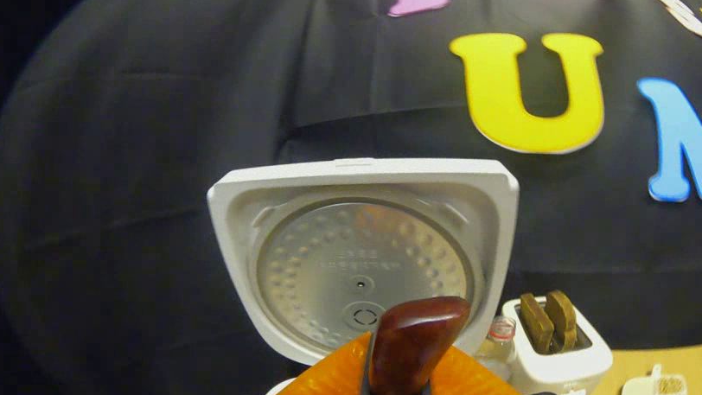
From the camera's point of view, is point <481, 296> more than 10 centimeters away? yep
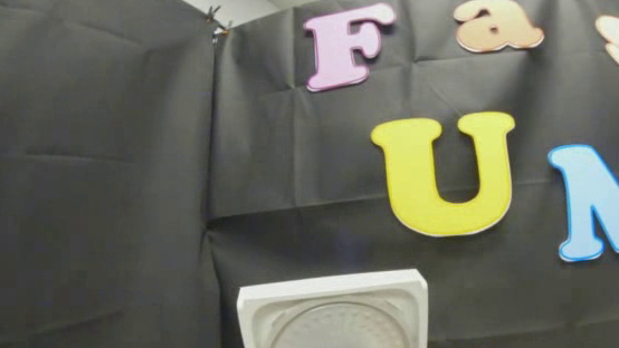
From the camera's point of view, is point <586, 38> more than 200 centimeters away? nope
